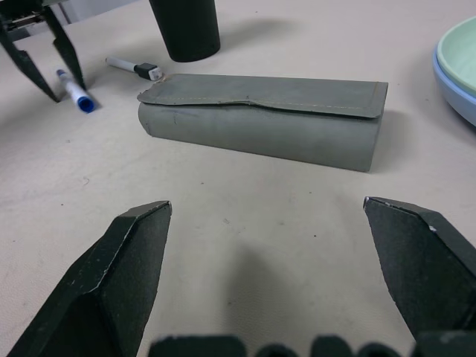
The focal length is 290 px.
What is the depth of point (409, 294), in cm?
7.5
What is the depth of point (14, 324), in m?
0.124
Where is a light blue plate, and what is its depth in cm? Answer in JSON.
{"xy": [449, 85], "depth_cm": 14.6}
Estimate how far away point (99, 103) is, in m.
0.274
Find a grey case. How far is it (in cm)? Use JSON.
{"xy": [260, 111], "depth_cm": 16.0}
